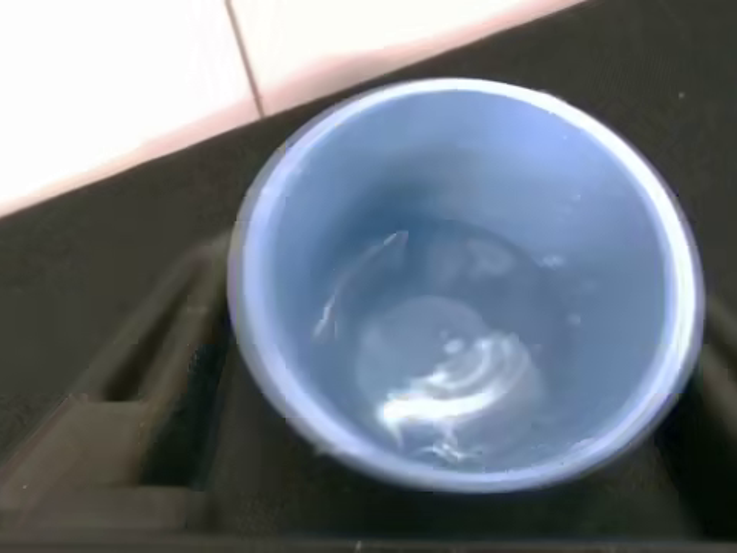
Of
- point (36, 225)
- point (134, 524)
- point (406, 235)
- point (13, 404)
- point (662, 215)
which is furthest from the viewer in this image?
point (36, 225)

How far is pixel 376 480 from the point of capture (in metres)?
0.164

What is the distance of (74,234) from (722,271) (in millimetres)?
259

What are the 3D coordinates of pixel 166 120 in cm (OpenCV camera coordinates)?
(-9.2, -7.1, 22.7)

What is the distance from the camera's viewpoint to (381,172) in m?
0.111

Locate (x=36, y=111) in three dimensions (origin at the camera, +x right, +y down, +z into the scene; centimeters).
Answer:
(-13.5, -6.7, 20.1)

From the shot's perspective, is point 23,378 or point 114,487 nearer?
point 114,487

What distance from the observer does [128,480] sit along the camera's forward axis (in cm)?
6.7

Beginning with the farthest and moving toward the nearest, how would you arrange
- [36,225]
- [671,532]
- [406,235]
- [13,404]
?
[36,225] → [13,404] → [671,532] → [406,235]

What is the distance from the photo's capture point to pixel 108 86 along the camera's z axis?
0.204 m

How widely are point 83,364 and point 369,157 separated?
0.468ft

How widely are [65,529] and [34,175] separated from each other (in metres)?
0.203

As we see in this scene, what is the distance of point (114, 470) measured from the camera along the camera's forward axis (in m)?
0.068

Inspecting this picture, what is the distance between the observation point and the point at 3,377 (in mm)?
183

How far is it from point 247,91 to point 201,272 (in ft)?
0.483

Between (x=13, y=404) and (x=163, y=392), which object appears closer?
(x=163, y=392)

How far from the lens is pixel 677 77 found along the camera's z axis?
22.7 cm

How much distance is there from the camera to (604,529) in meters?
0.157

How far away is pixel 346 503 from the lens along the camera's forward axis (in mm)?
163

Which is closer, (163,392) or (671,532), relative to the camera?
(163,392)

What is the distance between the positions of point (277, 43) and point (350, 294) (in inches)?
5.92

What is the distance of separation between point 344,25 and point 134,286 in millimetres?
151

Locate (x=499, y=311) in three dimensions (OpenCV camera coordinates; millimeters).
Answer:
(34, 9, 128)
